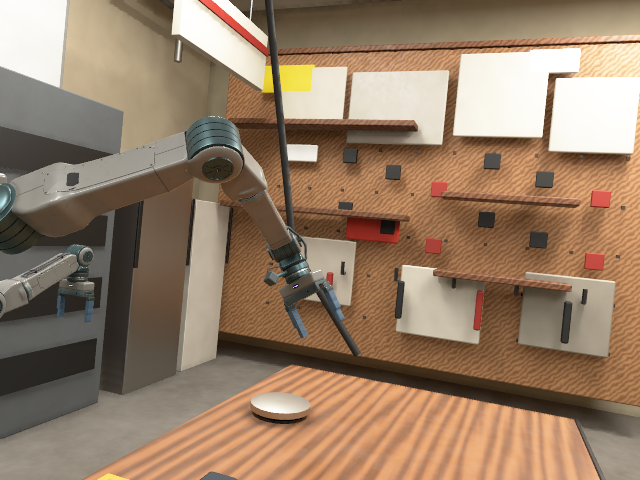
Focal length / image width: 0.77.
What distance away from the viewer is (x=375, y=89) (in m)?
4.149

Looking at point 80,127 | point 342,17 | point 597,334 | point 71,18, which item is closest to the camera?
point 80,127

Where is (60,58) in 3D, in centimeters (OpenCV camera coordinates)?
(-184.6, -129.1, 355.3)

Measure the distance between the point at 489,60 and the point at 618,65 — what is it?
89.8cm

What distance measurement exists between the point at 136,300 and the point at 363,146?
7.215 feet

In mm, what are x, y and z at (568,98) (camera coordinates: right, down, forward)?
(1819, -1036, 3655)

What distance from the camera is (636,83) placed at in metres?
3.510

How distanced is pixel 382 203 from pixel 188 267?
1710 millimetres

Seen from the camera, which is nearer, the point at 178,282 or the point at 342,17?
the point at 178,282

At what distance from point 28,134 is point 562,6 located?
14.197 ft

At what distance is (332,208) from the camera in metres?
4.353

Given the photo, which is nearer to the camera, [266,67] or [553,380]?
[553,380]

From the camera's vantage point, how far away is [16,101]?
2.585 meters

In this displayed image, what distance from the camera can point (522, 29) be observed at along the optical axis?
449.0 cm

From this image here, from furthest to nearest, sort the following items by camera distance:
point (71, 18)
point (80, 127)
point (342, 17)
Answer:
point (342, 17) → point (71, 18) → point (80, 127)

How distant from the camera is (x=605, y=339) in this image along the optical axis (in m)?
3.546

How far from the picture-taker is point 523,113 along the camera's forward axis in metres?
3.758

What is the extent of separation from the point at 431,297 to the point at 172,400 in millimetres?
2085

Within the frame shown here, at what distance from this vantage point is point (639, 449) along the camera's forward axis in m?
3.417

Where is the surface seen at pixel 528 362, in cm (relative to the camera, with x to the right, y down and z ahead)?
(158.5, 93.1, 379.7)

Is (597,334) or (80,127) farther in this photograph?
(597,334)

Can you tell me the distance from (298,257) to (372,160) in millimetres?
3173

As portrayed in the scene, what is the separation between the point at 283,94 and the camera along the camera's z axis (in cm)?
443.4
